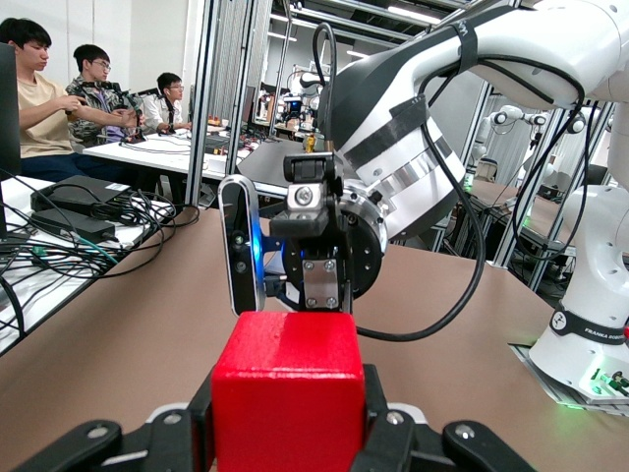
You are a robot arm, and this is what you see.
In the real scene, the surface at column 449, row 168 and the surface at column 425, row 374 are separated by 504 mm, point to point.
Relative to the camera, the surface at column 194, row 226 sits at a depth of 1258 mm.
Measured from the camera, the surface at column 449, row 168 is 363 mm away.
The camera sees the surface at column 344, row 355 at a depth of 125 mm.
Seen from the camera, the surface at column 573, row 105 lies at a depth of 416 mm.
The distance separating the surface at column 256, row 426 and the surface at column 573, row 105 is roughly 471 mm.
